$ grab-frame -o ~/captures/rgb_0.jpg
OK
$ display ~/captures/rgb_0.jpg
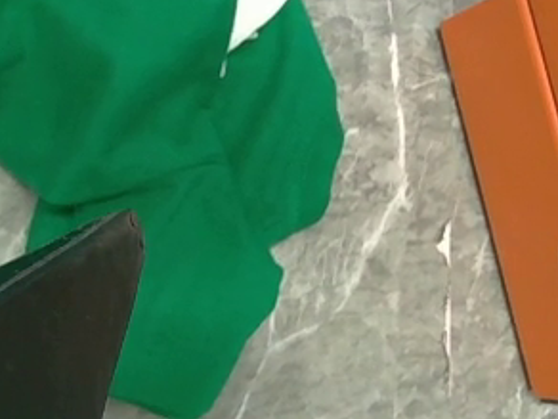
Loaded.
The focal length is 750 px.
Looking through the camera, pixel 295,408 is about 0.373 m away.
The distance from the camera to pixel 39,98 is 0.306 m.
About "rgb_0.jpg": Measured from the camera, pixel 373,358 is 0.396 m away.
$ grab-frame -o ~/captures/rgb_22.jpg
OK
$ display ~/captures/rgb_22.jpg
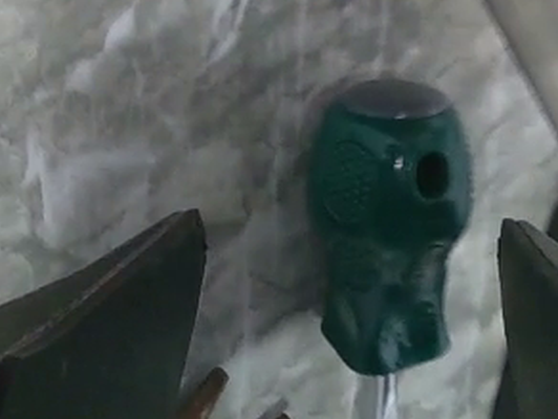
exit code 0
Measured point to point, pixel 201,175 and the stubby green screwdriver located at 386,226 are 0.042 m apart.
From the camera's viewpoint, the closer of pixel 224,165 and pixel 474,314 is pixel 224,165.
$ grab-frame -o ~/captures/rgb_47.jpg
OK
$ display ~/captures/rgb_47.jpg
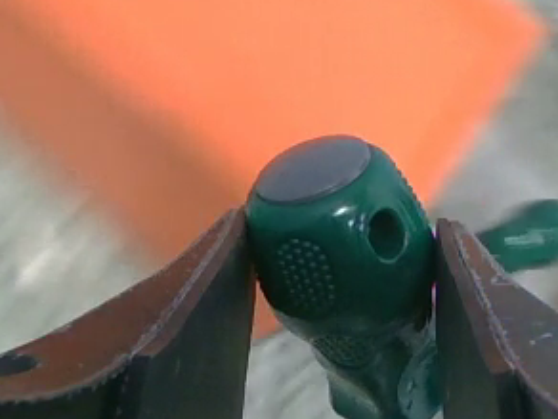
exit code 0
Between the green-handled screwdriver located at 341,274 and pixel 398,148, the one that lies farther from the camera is pixel 398,148.
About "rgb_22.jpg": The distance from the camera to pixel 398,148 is 0.137 m.
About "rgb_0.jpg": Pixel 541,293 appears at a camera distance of 0.411 m.
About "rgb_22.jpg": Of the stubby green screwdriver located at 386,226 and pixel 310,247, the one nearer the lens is the stubby green screwdriver located at 386,226.
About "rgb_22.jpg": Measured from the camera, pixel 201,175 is 0.158 m away.
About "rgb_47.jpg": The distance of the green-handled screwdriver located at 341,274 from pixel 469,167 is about 0.380 m.
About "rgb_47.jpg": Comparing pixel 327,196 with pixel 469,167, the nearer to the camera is pixel 327,196.
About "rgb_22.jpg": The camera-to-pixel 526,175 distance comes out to 0.190 m.
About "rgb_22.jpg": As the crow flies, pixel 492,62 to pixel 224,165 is 0.071 m.
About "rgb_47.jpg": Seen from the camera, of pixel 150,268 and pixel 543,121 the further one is pixel 543,121.
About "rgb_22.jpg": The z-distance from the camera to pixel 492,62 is 0.177 m.
